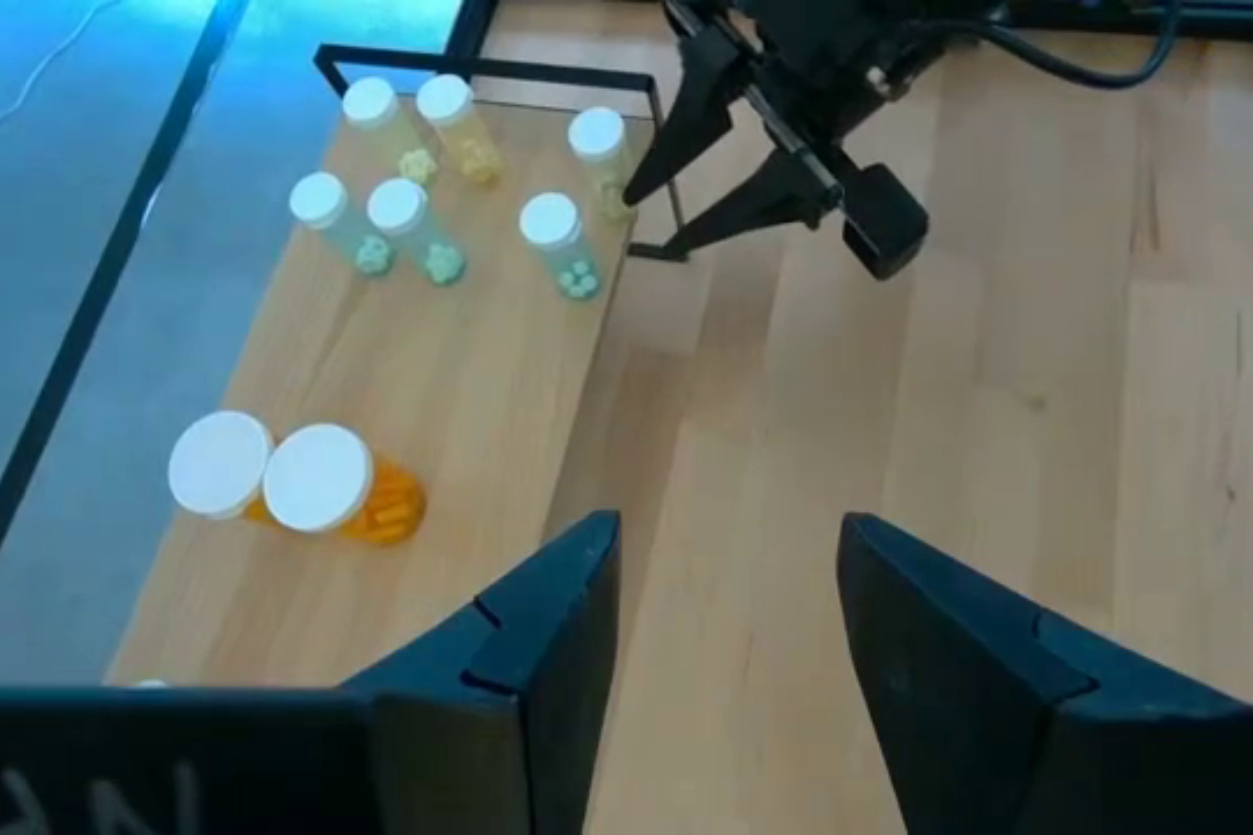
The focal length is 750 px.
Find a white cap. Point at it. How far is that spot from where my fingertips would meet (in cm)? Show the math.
Where the fingertips would meet: at (732, 557), depth ≈ 11.0 cm
White cap: at (221, 453), depth ≈ 32.1 cm
Forward = object depth − fingertip depth = 32.1 − 11.0 = 21.1 cm
Right of the fingertips ≈ -20.0 cm
Down from the fingertips ≈ -0.7 cm
Distance = √(forward² + right² + down²) = √(21.1² + (-20.0)² + (-0.7)²) = 29.1 cm
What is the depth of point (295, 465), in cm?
31.3
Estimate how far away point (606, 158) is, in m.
0.37
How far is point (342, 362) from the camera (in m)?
0.40
